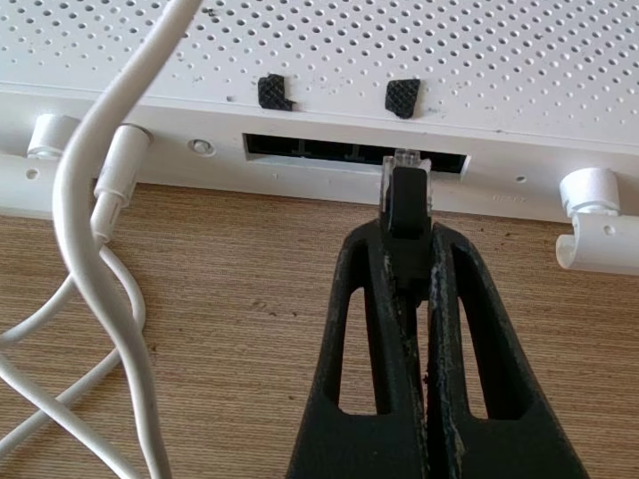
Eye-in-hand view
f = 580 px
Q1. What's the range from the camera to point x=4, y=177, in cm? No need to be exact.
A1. 14 centimeters.

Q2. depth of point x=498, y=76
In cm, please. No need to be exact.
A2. Point x=498, y=76 sits about 14 centimeters away.

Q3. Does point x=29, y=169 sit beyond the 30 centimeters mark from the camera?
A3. Nope.

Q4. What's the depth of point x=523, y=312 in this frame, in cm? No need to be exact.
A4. Its depth is about 15 centimeters.

